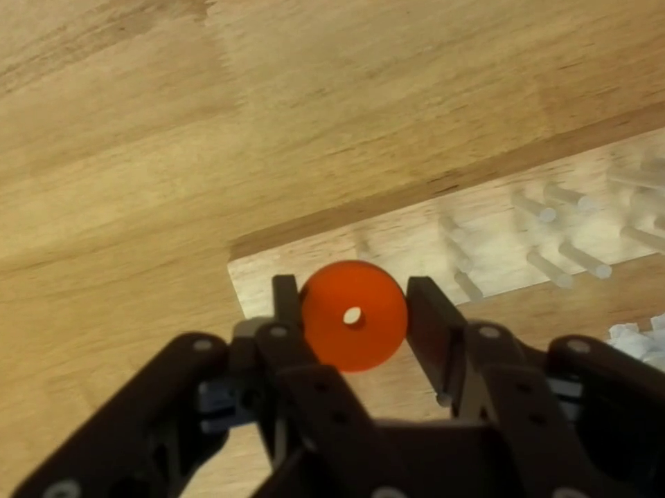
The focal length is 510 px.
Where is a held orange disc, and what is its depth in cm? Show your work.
Position in the image: (380, 319)
Endpoints: (350, 260), (359, 371)
Apparent span = sqrt((359 - 350)**2 + (371 - 260)**2) = 111 px
Real span ~ 3.6 cm
Depth = focal length * real span / apparent span = 510 * 3.6 / 111 = 16.5 cm
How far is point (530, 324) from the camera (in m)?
0.256
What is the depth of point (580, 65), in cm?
22.7
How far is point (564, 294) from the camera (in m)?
0.251
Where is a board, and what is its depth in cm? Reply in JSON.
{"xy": [403, 238], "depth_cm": 24.4}
